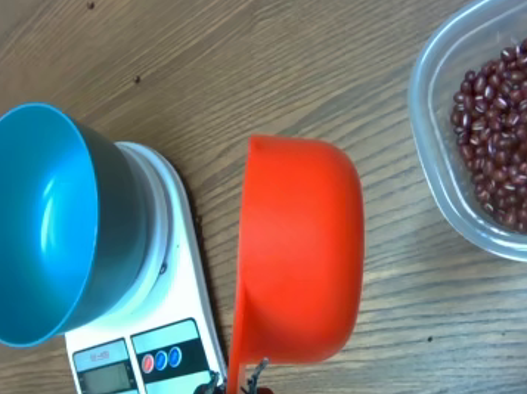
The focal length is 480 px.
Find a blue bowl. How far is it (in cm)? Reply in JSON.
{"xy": [52, 202], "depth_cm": 40.3}
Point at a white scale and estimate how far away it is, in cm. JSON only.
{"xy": [143, 354], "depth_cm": 36.7}
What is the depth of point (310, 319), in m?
0.09
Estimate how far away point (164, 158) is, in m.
0.38
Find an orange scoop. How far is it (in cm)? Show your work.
Pixel: (301, 303)
Opposite edges: (236, 305), (357, 314)
Apparent size = sqrt((357 - 236)**2 + (314 - 305)**2) = 121 px
Real size ~ 2.4 cm
Depth = focal length * real size / apparent size = 480 * 2.4 / 121 = 9.5 cm
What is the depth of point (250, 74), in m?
0.36
